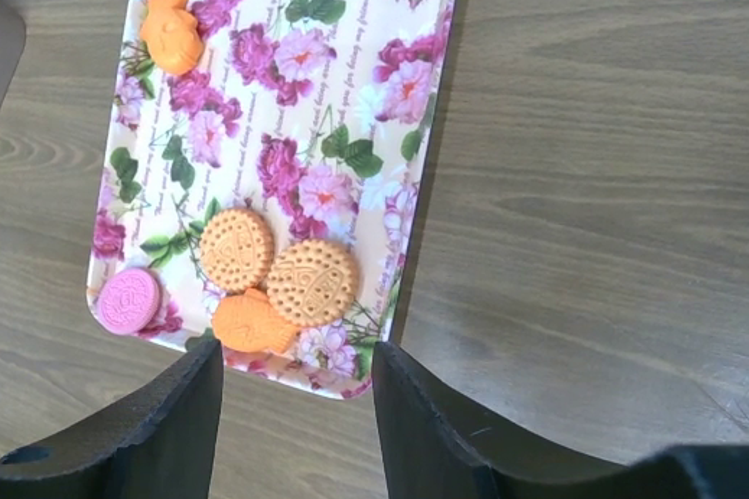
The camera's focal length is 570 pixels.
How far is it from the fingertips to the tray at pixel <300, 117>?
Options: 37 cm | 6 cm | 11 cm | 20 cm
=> 20 cm
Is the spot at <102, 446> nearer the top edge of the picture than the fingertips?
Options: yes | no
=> no
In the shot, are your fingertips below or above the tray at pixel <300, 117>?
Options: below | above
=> below
